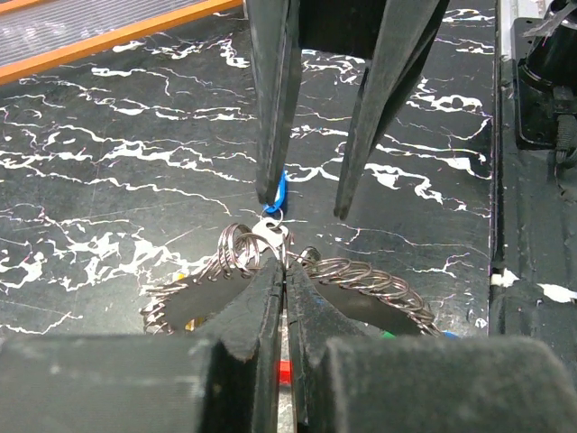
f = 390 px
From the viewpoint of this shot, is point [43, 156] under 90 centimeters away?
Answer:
yes
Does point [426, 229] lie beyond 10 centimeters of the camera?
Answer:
yes
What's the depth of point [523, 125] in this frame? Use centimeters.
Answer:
I'd say 32.8 centimeters.
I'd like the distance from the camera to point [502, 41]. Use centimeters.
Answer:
It's roughly 41.1 centimeters from the lens.
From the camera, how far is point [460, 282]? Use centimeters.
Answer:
25.5 centimeters from the camera.
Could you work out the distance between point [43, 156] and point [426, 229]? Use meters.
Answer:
Roughly 0.344 meters.
